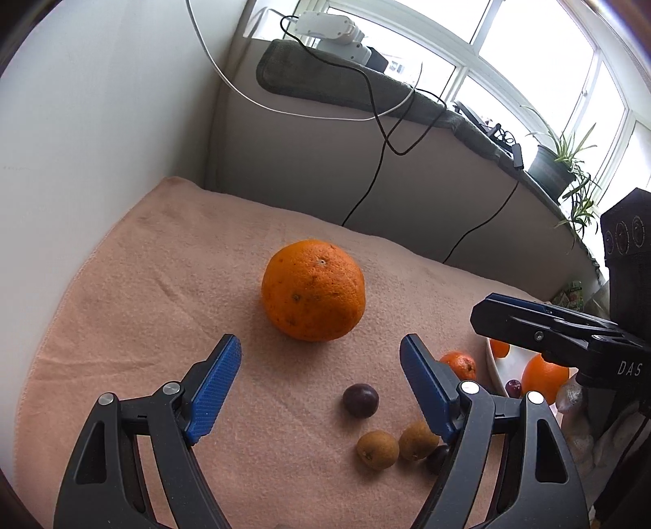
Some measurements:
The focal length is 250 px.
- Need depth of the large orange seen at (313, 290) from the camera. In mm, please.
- It's about 148 mm away.
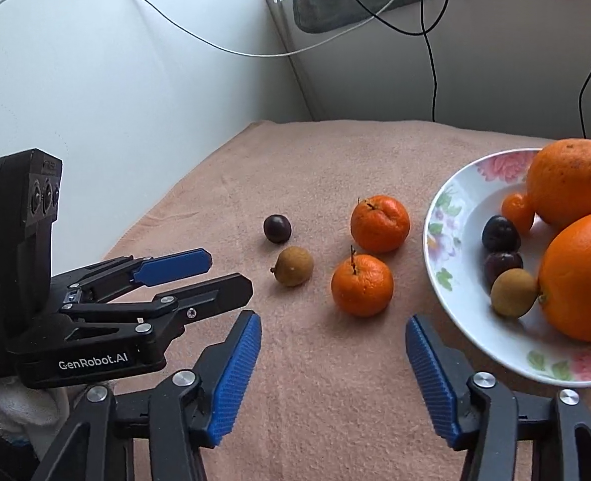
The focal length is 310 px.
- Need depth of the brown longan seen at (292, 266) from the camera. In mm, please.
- It's about 211 mm away.
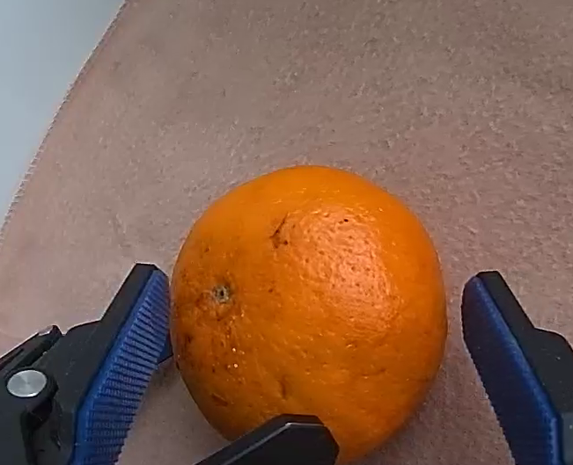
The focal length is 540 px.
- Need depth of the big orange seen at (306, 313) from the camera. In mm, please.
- It's about 106 mm away.
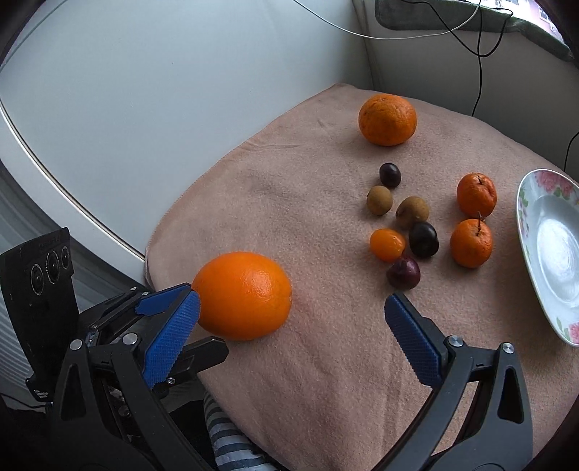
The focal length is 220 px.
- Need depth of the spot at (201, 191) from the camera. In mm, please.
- It's about 298 mm away.
